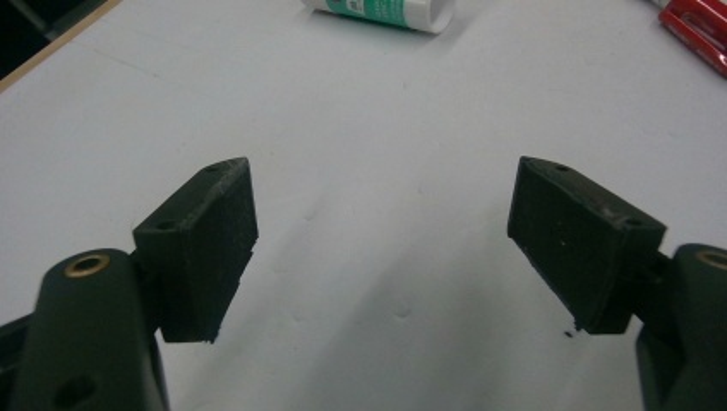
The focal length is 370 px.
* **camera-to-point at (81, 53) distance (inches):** 12.0
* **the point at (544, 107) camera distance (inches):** 5.9
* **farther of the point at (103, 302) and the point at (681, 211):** point at (681, 211)
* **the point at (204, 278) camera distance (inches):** 3.1
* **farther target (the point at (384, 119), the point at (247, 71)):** point at (247, 71)
